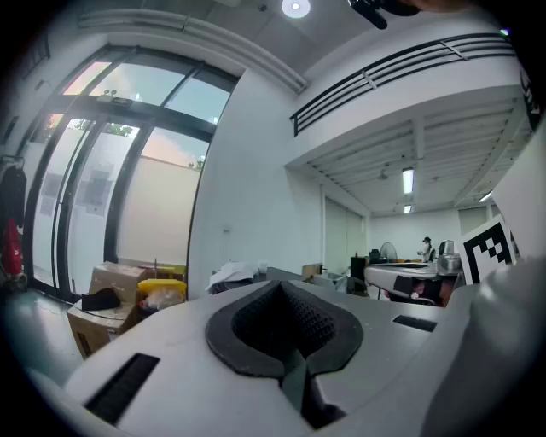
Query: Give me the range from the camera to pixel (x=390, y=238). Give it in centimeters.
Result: 454.6
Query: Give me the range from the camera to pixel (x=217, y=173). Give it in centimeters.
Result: 143.6
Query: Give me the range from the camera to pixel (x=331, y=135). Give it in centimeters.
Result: 145.6
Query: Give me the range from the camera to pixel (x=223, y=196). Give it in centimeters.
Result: 146.2
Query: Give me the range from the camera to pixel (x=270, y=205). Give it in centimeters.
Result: 189.8
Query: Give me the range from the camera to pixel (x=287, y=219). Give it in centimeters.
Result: 208.5
